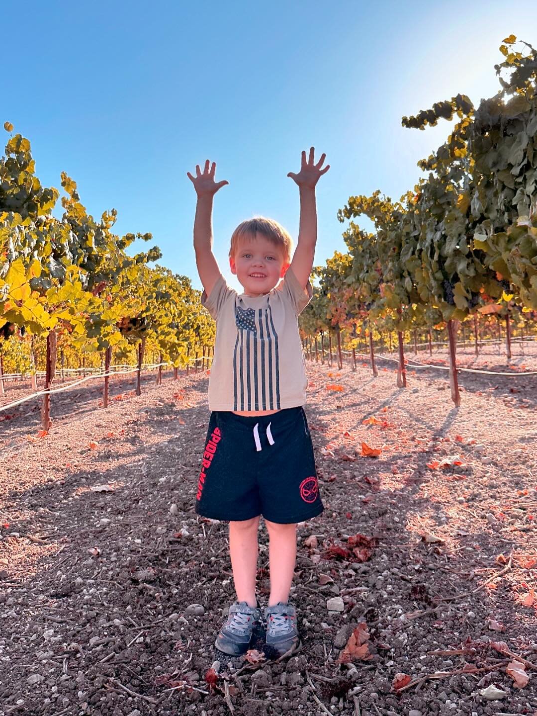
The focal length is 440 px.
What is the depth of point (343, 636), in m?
1.979
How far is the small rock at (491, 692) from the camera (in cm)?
161.6
